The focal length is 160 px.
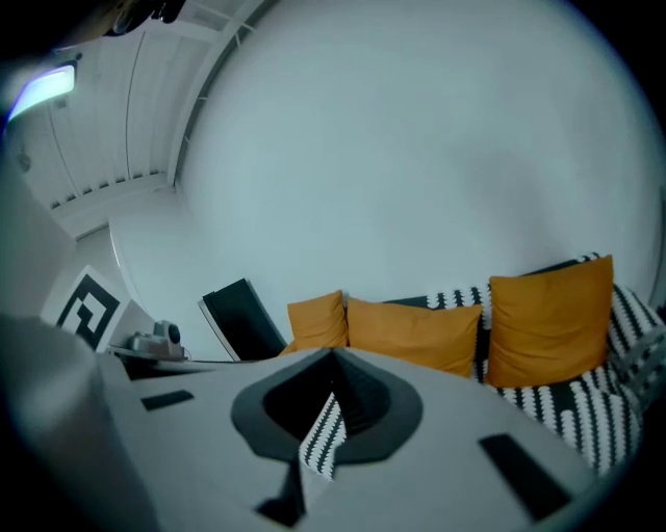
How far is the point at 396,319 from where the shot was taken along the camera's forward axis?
0.501 m

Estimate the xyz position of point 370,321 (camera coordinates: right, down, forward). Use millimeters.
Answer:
(139, 198, 565)

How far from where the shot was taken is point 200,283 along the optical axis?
151.2 cm

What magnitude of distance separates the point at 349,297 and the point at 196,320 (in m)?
1.821

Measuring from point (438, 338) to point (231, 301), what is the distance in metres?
1.344

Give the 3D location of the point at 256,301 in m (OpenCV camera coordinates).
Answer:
(-0.689, 0.293, 1.300)

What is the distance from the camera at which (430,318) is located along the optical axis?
429 millimetres

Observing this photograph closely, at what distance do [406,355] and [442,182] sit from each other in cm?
57.5

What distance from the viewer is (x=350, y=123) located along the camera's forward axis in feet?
1.541

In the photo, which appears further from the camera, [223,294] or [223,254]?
[223,254]

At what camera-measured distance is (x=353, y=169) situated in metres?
0.545

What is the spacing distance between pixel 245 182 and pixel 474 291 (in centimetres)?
131.2

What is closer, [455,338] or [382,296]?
[455,338]

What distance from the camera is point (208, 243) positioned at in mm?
1479

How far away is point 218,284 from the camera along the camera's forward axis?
1.726m

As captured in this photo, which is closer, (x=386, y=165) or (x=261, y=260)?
(x=386, y=165)

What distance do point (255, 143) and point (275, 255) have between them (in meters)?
0.683

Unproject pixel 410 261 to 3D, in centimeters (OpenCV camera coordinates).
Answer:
(29.7, -3.0, 57.3)

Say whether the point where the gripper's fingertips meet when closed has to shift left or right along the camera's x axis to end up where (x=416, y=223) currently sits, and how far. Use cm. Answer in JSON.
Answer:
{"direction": "right", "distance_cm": 30.4}

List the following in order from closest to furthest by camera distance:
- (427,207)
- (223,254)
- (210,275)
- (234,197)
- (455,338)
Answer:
(455,338) → (427,207) → (234,197) → (223,254) → (210,275)

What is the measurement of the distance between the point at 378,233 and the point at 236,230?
1.060 metres

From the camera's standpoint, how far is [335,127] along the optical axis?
1.638ft

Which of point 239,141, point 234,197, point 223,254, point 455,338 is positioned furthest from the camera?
point 223,254

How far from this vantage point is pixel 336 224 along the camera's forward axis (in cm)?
67.0

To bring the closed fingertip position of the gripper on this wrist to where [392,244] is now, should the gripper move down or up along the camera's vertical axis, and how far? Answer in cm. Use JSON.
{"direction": "up", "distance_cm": 14.8}

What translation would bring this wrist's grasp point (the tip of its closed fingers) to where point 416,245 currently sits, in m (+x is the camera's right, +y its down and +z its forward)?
(0.315, -0.140, 0.434)

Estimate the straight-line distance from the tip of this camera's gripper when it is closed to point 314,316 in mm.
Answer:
682
